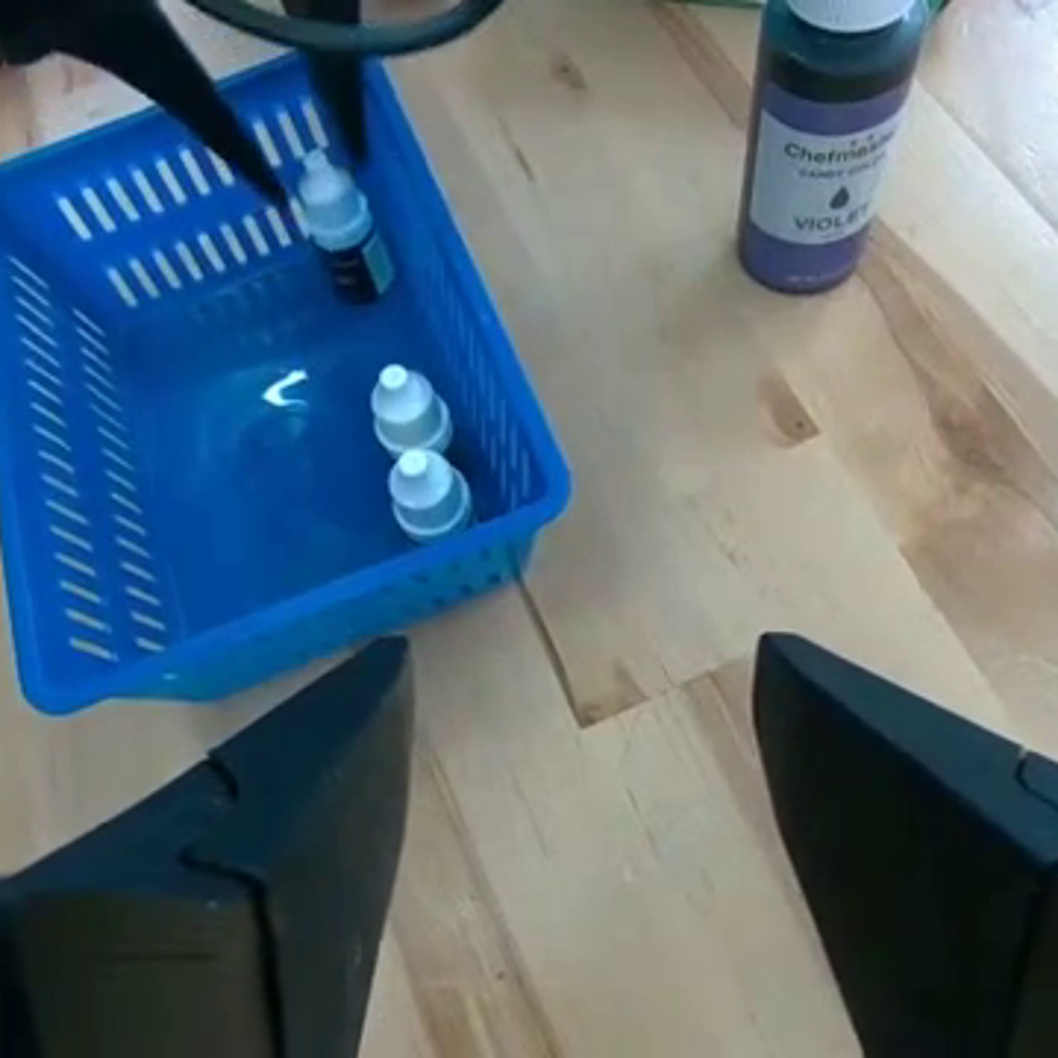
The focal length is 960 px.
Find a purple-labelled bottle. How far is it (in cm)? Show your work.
Position in the image: (824, 221)
Endpoints: (751, 133), (888, 151)
Apparent size = sqrt((888 - 751)^2 + (151 - 133)^2) = 138 px
Physical size ≈ 3.1 cm
Depth = focal length * physical size / apparent size = 960 * 3.1 / 138 = 21.6 cm
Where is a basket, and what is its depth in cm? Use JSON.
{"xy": [210, 553], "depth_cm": 25.3}
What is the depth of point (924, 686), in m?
0.216
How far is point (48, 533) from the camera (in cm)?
20.7
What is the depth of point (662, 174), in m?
0.289
